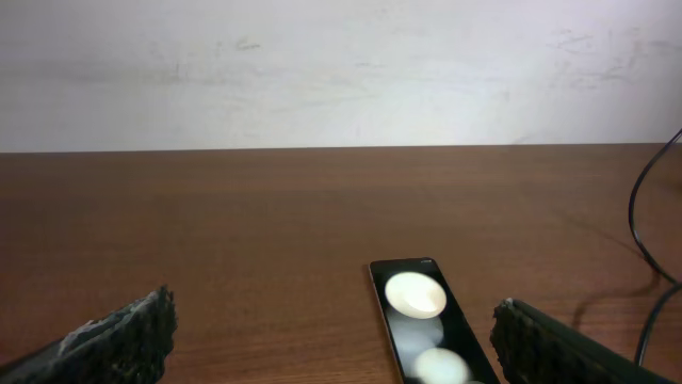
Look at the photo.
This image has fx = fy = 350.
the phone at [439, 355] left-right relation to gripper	Right.
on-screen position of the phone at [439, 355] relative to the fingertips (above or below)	Below.
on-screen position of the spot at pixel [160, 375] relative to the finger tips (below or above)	Below.
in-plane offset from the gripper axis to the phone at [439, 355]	7.8 cm right, then 16.3 cm down.
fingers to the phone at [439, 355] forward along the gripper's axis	11.7 cm.
